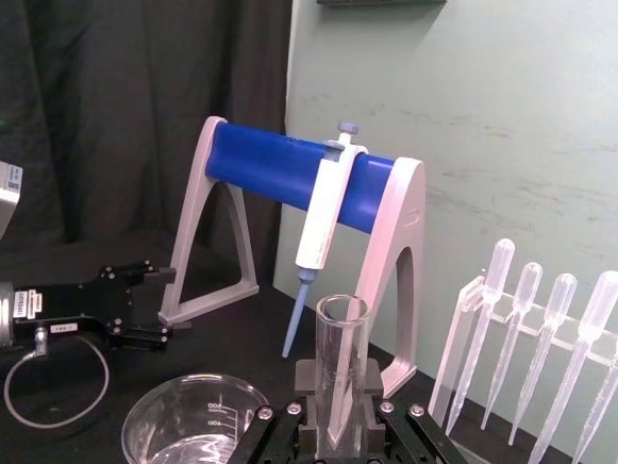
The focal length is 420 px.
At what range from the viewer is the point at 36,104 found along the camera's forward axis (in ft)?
2.23

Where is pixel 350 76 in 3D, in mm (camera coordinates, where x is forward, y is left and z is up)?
(868, -85, 321)

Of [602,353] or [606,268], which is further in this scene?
[606,268]

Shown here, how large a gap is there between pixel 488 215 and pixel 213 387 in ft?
1.93

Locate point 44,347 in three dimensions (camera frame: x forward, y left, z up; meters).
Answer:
(0.354, 0.229, -0.100)

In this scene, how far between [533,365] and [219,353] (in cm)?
36.4

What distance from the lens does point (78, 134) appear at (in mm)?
757

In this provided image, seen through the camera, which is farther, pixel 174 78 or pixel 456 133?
pixel 174 78

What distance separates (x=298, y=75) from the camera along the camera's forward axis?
96.5cm

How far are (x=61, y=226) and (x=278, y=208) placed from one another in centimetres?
51.3

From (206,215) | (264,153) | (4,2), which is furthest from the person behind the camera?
(206,215)

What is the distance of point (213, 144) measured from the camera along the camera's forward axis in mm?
534

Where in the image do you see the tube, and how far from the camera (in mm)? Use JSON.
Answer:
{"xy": [343, 351], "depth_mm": 132}

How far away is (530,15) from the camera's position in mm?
627

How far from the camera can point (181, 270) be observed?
567 millimetres

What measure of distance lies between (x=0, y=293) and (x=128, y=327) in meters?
0.11

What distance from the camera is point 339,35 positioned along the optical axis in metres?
0.86

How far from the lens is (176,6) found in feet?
2.55
